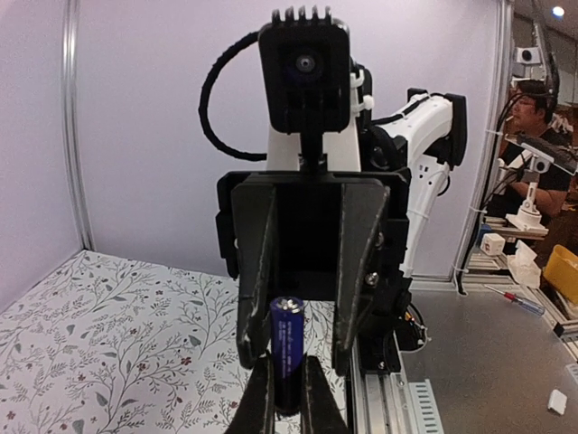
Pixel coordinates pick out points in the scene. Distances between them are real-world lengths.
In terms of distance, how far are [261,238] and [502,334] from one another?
65.5 cm

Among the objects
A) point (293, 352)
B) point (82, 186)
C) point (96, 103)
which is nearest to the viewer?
point (293, 352)

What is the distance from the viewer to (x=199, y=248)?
750 mm

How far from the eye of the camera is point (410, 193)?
44.7 cm

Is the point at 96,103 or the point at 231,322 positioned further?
the point at 96,103

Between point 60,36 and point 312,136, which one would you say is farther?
point 60,36

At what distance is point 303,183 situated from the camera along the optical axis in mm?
140

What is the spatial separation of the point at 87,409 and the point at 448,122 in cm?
66.7

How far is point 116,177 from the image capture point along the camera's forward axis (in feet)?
2.33

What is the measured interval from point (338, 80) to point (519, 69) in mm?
669

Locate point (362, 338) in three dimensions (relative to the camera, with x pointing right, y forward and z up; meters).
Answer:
(0.135, 0.504, -0.222)

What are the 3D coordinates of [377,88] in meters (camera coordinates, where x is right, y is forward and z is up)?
(0.185, 0.575, 0.253)

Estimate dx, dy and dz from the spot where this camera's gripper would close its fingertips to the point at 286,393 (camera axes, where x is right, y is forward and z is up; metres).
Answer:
(0.000, -0.009, -0.004)

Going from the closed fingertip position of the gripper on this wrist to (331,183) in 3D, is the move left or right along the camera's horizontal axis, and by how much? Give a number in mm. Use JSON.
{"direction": "right", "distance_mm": 20}

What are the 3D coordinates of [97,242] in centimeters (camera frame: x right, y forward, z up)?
(-55.9, 79.2, -8.8)

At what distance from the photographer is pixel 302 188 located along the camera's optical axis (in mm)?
141

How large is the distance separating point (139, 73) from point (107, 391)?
64.9 centimetres

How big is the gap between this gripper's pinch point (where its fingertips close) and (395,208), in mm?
99

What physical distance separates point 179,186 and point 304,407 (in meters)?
0.69

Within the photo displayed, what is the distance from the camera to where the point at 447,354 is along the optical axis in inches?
18.50

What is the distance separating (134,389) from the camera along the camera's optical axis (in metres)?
0.37

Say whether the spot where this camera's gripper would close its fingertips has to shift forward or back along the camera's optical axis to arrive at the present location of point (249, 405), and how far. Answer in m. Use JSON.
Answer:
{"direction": "back", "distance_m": 0.029}

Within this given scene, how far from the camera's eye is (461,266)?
0.68 metres

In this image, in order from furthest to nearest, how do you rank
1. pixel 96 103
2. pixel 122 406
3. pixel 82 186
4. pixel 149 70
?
pixel 82 186 → pixel 96 103 → pixel 149 70 → pixel 122 406

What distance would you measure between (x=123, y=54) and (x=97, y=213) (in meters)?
0.43

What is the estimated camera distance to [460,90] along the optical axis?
550 mm

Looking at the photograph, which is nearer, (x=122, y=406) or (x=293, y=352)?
(x=293, y=352)
